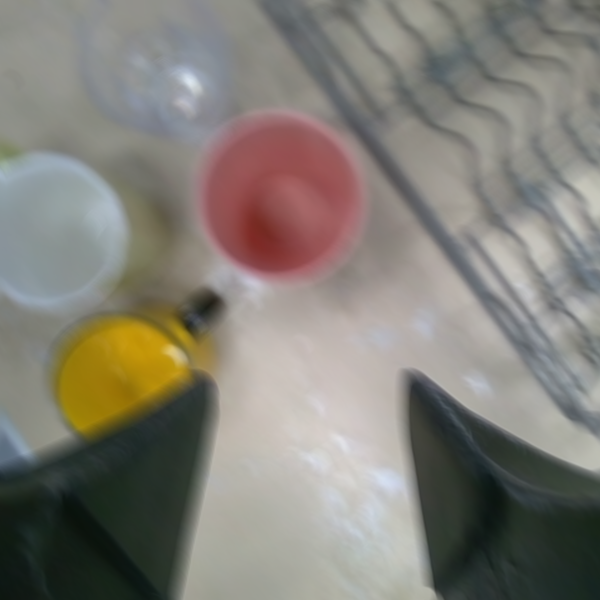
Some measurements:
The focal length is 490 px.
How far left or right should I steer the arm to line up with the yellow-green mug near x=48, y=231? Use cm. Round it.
left: 18

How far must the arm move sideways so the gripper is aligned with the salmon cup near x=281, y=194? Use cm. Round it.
left: 3

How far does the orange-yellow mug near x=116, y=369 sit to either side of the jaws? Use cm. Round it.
left: 16

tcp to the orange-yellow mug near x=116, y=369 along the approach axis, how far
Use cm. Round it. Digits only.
14

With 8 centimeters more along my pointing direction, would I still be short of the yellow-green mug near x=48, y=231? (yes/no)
Yes

